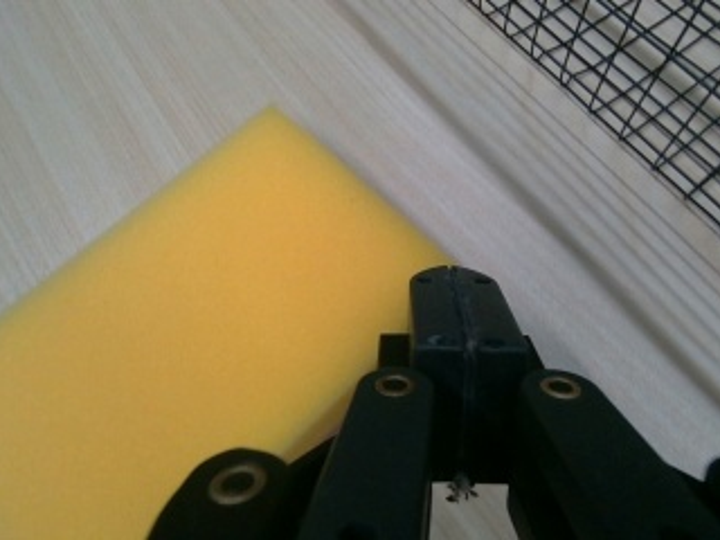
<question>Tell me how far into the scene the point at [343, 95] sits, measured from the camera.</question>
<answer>I'd estimate 16.3 centimeters.</answer>
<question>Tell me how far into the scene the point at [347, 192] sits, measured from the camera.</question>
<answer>I'd estimate 14.8 centimeters.</answer>
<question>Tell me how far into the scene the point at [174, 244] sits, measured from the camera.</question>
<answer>I'd estimate 14.2 centimeters.</answer>
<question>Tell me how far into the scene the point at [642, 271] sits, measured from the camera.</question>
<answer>I'd estimate 12.9 centimeters.</answer>
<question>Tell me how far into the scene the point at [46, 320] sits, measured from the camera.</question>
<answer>I'd estimate 13.3 centimeters.</answer>
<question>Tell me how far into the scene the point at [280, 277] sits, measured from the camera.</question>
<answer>I'd estimate 13.0 centimeters.</answer>
